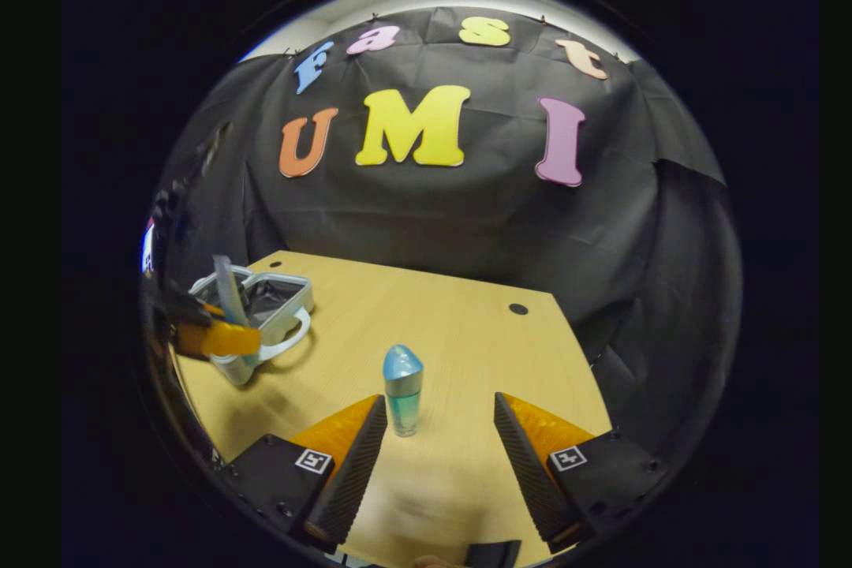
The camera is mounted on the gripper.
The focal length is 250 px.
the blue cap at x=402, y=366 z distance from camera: 21.6 cm
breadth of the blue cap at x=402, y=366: 3.7 cm
